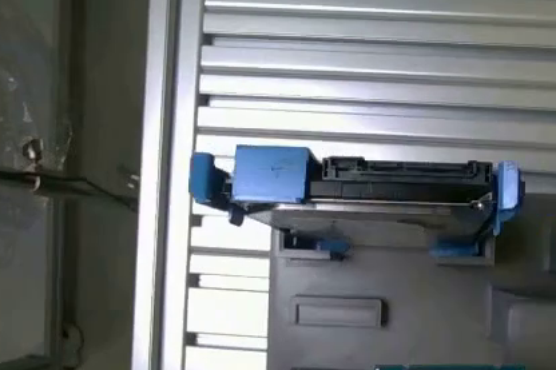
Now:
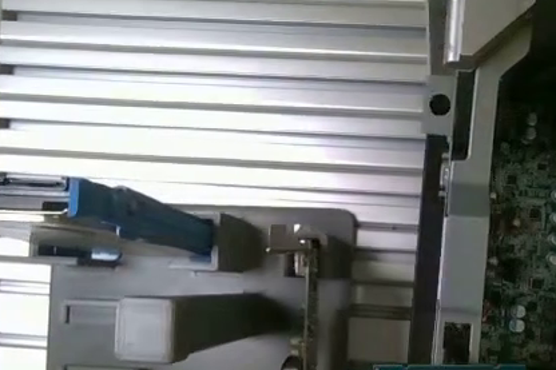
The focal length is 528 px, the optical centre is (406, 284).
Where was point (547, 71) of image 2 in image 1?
out of view
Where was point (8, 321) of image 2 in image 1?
[217, 320]
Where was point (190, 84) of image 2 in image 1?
[422, 56]
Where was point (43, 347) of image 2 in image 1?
[259, 349]
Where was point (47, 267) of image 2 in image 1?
[264, 261]
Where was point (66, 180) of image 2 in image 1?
[476, 166]
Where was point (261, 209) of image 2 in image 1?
hidden
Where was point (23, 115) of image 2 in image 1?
[230, 90]
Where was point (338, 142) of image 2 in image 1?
out of view
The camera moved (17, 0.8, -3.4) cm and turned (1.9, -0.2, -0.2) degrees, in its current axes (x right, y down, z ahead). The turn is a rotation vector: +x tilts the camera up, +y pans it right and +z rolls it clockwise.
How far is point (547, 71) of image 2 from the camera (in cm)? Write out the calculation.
Same point in image 1: out of view, so can't triangulate
Depth by eye ~ 32.3 cm
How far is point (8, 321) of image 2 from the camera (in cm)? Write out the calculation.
Same point in image 1: (217, 320)
Lens distortion: too large to triangulate
Depth by eye ~ 38.6 cm
